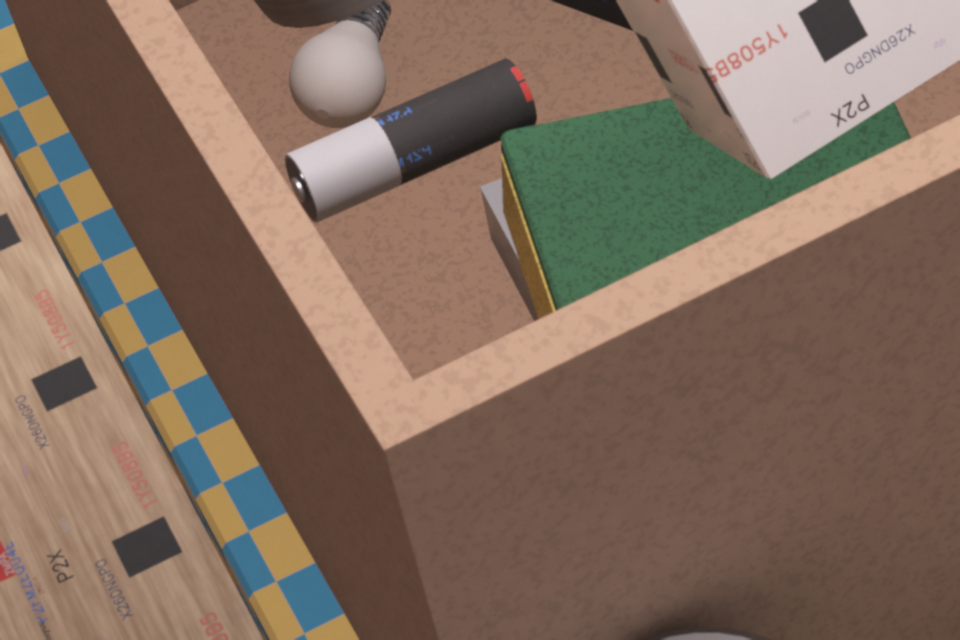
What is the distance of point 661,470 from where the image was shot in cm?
56.9

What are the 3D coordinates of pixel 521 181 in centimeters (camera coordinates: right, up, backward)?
(1.2, 3.8, -69.8)

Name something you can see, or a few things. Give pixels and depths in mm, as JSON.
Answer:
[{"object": "bulb", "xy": [342, 70], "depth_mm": 856}]

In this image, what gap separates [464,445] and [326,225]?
0.333 meters

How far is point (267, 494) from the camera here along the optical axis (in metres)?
0.789

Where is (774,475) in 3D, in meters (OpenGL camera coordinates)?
(0.069, -0.037, -0.592)

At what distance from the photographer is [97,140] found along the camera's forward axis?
81.4 centimetres

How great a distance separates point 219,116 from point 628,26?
330mm

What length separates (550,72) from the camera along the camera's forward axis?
884 millimetres

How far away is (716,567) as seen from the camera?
60.8 cm

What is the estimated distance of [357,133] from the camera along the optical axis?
0.699m

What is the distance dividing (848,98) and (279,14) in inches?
9.51

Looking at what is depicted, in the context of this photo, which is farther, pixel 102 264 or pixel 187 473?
pixel 102 264

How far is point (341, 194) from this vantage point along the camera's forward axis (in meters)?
0.696

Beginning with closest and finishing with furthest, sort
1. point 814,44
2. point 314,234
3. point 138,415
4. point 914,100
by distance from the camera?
point 314,234, point 814,44, point 914,100, point 138,415

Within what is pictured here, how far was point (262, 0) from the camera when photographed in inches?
32.12

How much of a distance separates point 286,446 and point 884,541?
0.167 m

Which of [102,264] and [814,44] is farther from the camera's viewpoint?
[102,264]
